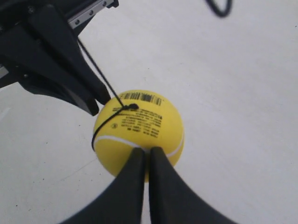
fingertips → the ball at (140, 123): 0.022 meters
